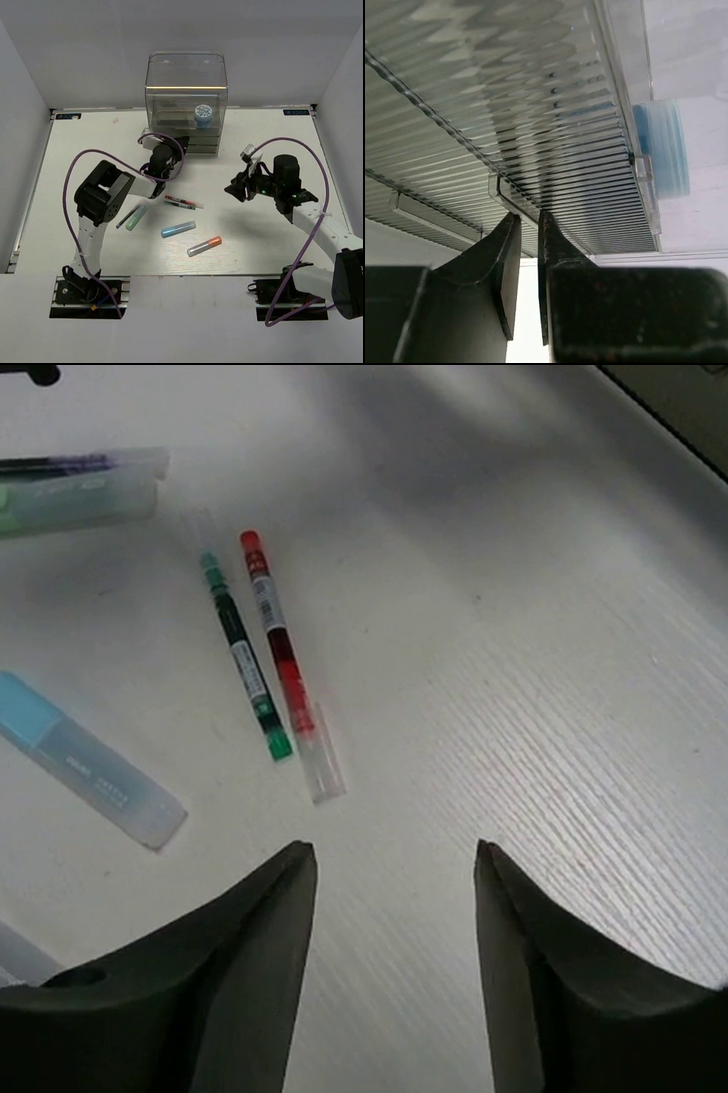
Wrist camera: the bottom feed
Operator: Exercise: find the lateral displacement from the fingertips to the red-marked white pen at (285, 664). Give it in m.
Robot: Left by 0.056 m.
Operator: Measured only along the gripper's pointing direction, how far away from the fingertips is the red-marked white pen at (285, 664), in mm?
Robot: 149 mm.
